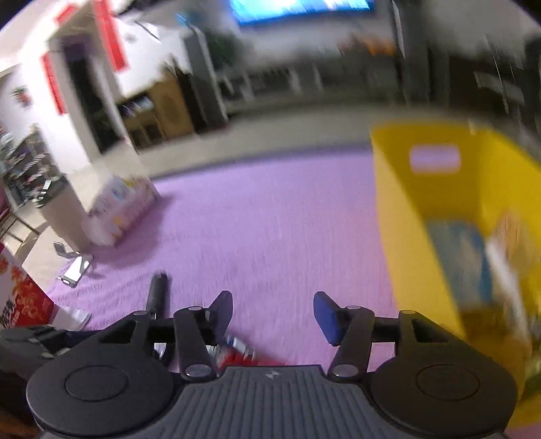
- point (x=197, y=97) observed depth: 205.0 cm
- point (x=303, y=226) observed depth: 33.4 cm
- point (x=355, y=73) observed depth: 180.9 cm
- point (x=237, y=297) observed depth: 26.8 cm
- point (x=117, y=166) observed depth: 228.0 cm
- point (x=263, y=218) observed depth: 36.2 cm
